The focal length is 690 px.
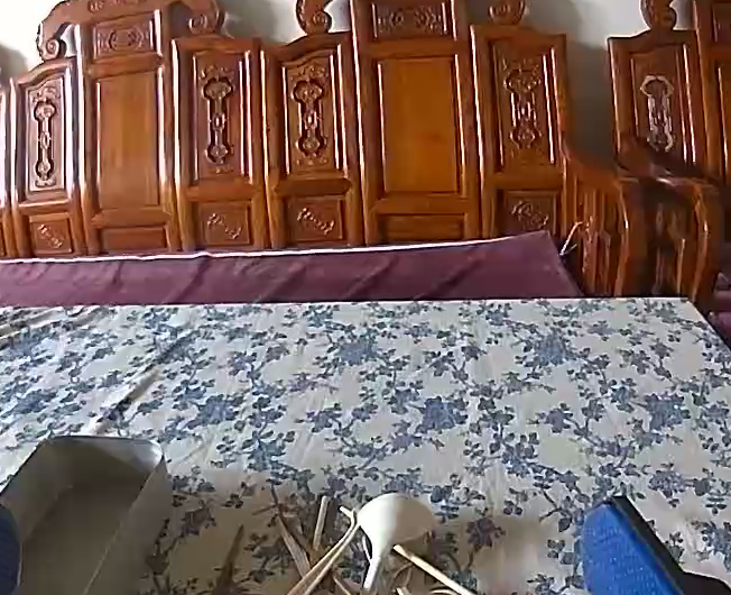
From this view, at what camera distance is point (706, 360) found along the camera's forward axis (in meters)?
0.732

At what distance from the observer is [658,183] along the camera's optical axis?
1.072 m

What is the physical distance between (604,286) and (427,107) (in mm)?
610

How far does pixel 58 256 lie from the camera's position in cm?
165.0

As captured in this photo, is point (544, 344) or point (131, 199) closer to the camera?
point (544, 344)

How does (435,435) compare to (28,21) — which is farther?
(28,21)

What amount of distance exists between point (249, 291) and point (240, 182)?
1.253 feet

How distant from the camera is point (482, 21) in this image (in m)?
1.455

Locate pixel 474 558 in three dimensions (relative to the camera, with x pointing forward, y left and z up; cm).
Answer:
(47.8, -8.3, -19.0)

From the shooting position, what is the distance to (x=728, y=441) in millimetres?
583

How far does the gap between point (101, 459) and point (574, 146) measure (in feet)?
3.952

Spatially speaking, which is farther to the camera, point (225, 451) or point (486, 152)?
point (486, 152)

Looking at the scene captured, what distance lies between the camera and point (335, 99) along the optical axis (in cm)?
152.5

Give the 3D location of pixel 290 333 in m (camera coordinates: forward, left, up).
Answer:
(0.862, 0.093, -0.046)

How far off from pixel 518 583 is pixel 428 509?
10.7 cm

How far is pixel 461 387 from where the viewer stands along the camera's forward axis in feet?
2.341

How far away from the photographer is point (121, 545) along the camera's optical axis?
440mm

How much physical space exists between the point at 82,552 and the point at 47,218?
1366 mm

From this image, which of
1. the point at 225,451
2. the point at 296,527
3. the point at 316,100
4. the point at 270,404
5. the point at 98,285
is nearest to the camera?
the point at 296,527

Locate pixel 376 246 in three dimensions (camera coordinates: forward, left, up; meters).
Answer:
(1.558, -0.024, 0.115)

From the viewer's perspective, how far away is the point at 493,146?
149.4 cm

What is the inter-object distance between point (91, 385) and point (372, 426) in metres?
0.342

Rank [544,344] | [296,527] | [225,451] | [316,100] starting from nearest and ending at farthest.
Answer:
1. [296,527]
2. [225,451]
3. [544,344]
4. [316,100]
